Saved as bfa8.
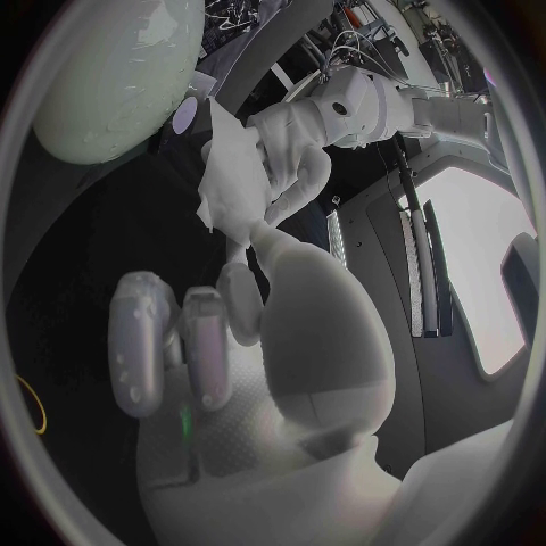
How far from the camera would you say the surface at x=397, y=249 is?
Depth: 5.4 feet.

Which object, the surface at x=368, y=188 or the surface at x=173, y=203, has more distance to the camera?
I think the surface at x=368, y=188.

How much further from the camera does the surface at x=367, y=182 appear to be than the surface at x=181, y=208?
Around 6.8 feet, I think.

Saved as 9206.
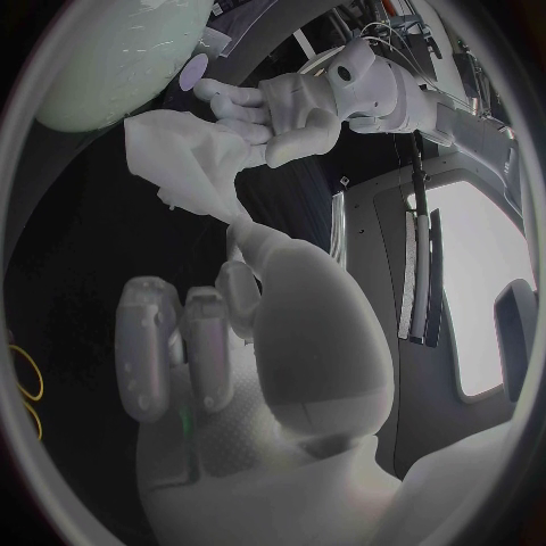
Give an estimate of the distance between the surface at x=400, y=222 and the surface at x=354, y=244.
It comes to 2.6 feet.

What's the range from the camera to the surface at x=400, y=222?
5.7 feet.

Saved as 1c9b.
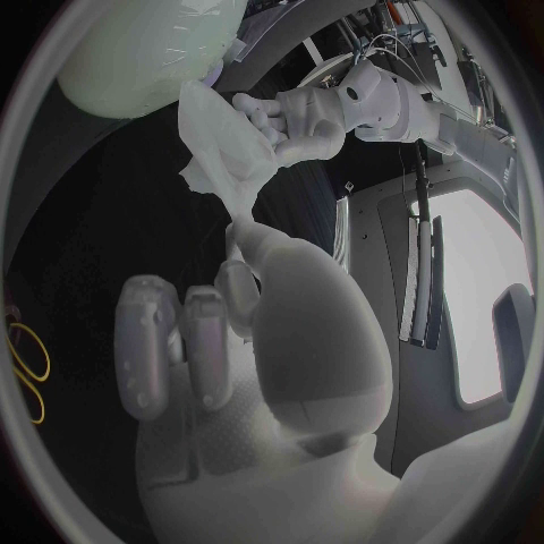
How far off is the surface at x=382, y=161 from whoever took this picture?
7.5 feet.

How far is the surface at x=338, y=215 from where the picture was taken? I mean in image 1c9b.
The depth is 9.4 feet.

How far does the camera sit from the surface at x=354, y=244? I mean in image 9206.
7.2 feet.

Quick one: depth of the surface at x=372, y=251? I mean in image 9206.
6.2 feet.

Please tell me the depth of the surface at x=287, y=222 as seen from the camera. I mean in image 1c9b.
Somewhere near 4.3 feet.

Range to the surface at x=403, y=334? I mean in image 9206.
Somewhere near 1.1 feet.

